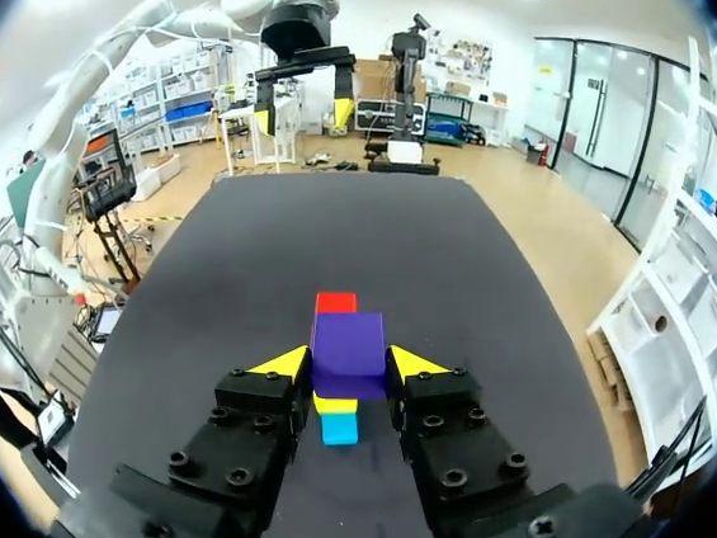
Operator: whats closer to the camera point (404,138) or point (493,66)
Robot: Point (404,138), I think.
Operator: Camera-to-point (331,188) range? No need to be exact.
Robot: It's roughly 2 ft from the lens.
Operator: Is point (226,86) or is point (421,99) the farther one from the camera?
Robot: point (421,99)
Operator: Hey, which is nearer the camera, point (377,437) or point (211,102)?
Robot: That would be point (377,437).
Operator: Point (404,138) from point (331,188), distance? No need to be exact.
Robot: It's about 7 ft.
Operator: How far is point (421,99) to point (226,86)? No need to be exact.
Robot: They're about 9 ft apart.
